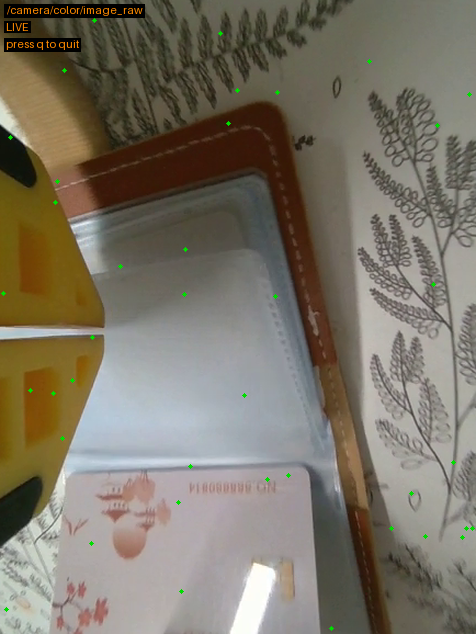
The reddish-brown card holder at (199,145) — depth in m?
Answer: 0.090 metres
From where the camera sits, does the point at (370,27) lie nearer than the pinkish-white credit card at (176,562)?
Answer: yes
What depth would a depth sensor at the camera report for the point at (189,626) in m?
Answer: 0.108 metres
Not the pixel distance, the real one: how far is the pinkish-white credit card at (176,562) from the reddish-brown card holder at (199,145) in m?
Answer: 0.107 metres
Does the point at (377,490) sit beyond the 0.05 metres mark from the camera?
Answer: yes
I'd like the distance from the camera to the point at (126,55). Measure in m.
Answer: 0.090 metres
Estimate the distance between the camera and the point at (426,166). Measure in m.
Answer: 0.081 metres
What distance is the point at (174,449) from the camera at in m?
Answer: 0.126 metres
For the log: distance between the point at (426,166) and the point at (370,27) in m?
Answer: 0.026 metres
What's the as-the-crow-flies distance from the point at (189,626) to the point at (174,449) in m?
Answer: 0.045 metres
